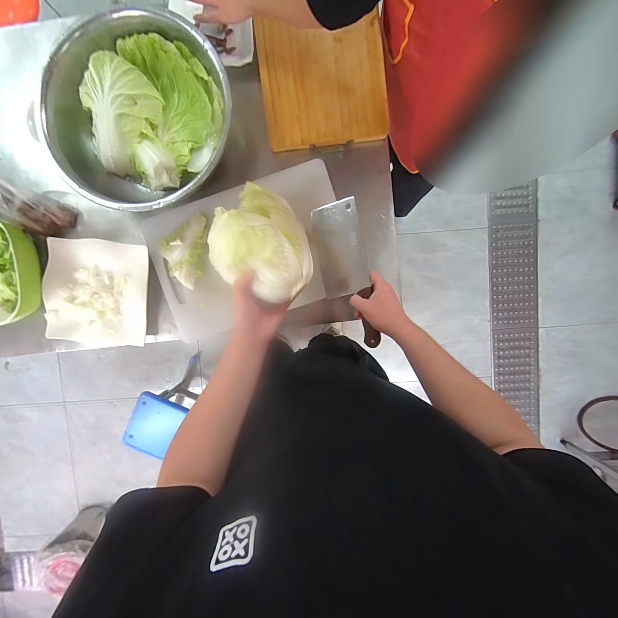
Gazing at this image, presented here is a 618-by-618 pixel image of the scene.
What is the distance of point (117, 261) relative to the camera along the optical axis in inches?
25.54

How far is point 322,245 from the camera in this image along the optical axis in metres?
0.575

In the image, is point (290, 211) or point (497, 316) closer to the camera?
point (290, 211)

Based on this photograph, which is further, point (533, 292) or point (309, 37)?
point (533, 292)

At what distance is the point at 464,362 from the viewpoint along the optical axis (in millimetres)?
1492

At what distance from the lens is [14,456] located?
159.3 centimetres

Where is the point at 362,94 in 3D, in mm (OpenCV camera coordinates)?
(123, -490, 609)

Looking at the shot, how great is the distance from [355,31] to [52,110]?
66.8 centimetres

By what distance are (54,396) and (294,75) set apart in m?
2.039

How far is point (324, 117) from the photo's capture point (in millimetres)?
617

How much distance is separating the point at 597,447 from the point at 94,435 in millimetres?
2829

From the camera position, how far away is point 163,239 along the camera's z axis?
25.57 inches

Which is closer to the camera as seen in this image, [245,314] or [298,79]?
[245,314]

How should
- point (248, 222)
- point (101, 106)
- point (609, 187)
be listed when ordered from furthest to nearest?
1. point (609, 187)
2. point (101, 106)
3. point (248, 222)

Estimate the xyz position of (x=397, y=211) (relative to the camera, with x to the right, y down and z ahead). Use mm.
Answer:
(399, -440, 1207)

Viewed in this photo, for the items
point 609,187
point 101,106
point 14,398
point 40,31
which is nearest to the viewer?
point 101,106

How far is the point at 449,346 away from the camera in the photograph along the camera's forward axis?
1.513 meters

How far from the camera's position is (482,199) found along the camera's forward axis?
4.734ft

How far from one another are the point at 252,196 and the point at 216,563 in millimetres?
475

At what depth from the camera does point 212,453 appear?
0.374 metres

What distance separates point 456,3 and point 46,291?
3.356 ft

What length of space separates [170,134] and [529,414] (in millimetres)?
2081

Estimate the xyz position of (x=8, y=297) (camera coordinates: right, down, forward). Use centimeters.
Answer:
(-72.7, -2.8, 64.4)
